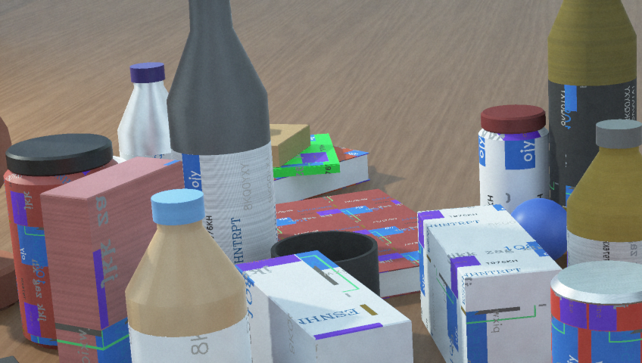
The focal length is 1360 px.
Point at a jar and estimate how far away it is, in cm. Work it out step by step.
Pixel: (513, 155)
Endpoints: (512, 104), (515, 208)
Size in pixels = sqrt((515 - 512)^2 + (208 - 104)^2) = 104 px
Real size ≈ 9.6 cm
Distance from the camera = focal length * real size / size in pixels = 1360 * 9.6 / 104 = 125.5 cm
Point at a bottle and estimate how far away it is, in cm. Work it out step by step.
Pixel: (186, 291)
Endpoints: (129, 282), (241, 273)
Size in pixels = sqrt((241 - 129)^2 + (282 - 273)^2) = 112 px
Real size ≈ 6.4 cm
Distance from the camera = focal length * real size / size in pixels = 1360 * 6.4 / 112 = 77.7 cm
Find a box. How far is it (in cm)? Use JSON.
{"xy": [484, 286], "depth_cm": 89.0}
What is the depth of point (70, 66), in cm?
231.0
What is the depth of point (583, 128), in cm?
116.8
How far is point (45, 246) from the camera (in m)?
1.020
